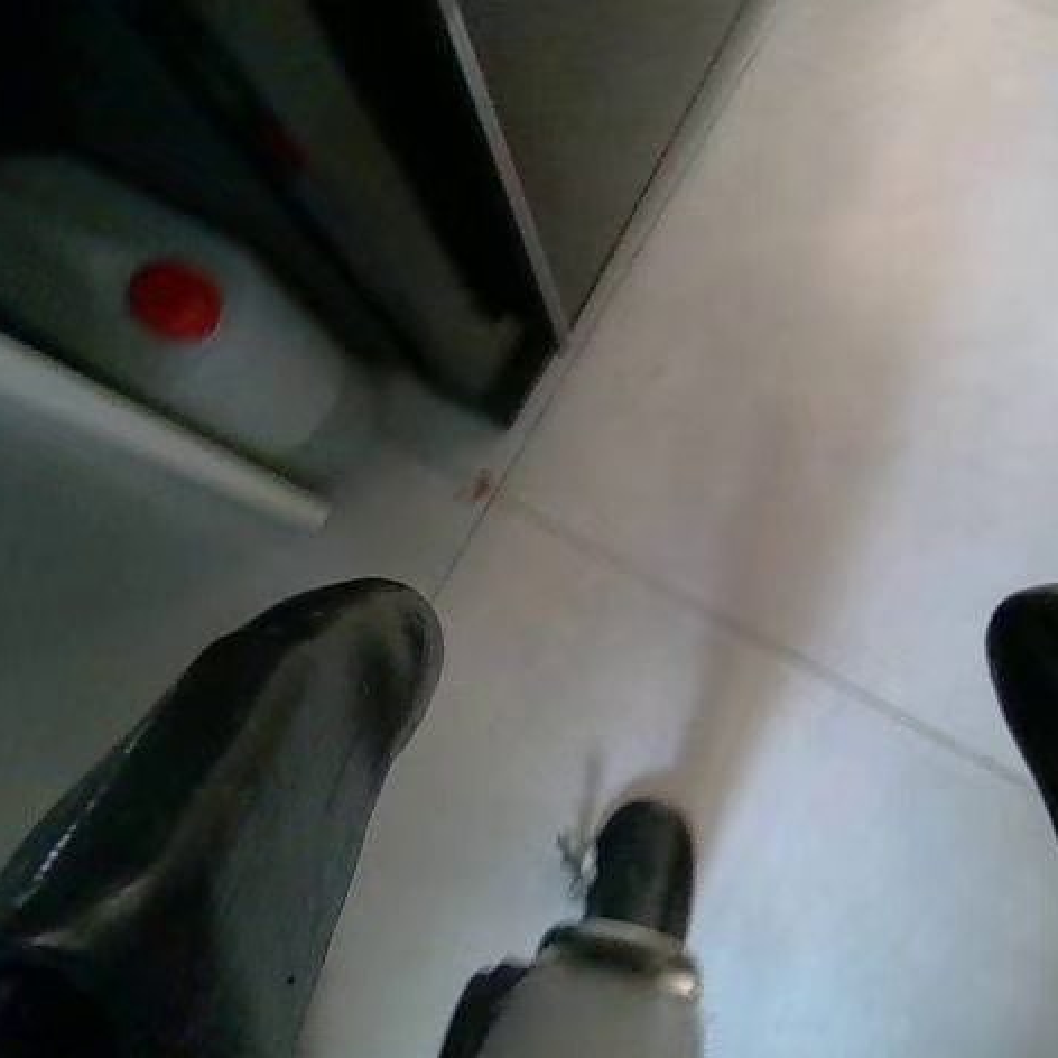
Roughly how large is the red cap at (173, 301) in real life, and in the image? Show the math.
Actual size ≈ 4.4 cm
Edge pixels: (153, 331), (198, 267)
Size in the image = sqrt((198 - 153)^2 + (331 - 267)^2) = 78 px
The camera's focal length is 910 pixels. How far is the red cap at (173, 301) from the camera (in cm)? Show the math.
Depth = focal length * actual size / size in the image = 910 * 4.4 / 78 = 51.3 cm
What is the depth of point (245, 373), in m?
0.551
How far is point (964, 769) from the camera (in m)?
0.618
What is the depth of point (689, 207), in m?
0.718
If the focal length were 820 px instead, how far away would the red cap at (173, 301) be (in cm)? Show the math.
Depth = focal length * actual size / size in the image = 820 * 4.4 / 78 = 46.3 cm
